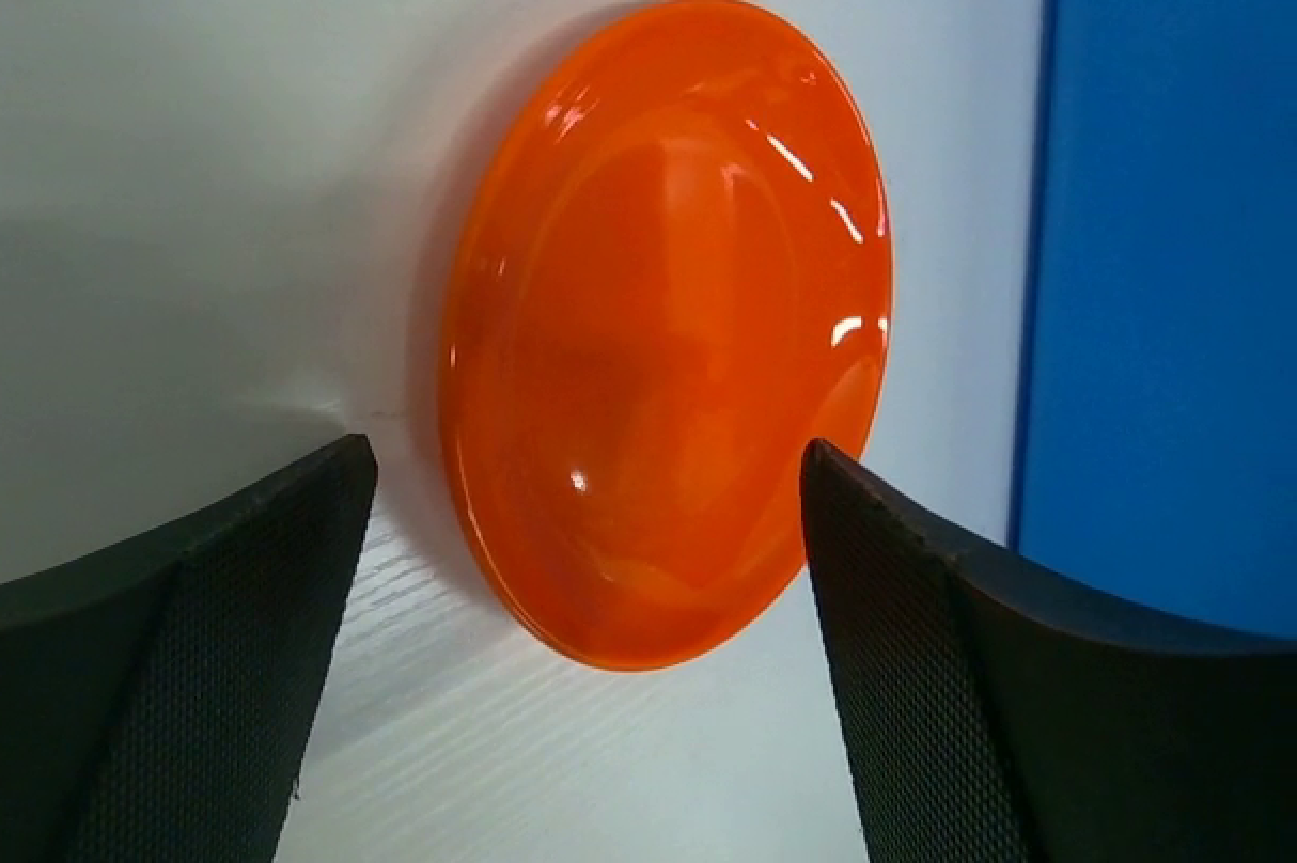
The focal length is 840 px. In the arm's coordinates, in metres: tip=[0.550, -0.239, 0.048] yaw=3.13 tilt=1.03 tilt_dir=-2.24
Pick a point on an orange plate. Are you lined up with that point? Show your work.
Orange plate: at (672, 287)
Where the gripper would land if lowered vertically: (506, 432)
Gap right in the image ≈ 0.048 m
Gap up in the image ≈ 0.027 m
Image right, in the arm's axes = (cos(yaw), sin(yaw)) = (cos(3.13), sin(3.13)) = (-1.000, 0.012)
Image up, in the arm's axes = (-sin(yaw), cos(yaw)) = (-0.012, -1.000)
Move = gap right × image right + gap up × image up = 0.048 × (-1.000, 0.012) + 0.027 × (-0.012, -1.000) = (-0.048, -0.026) m
Goal = tip + move = (0.550, -0.239) + (-0.048, -0.026) = (0.502, -0.265) m
Distance to move = √((-0.048)² + (-0.026)²) = 0.055 m
Lined up (within 0.02 m)? 0.055 ≥ 0.02, so no
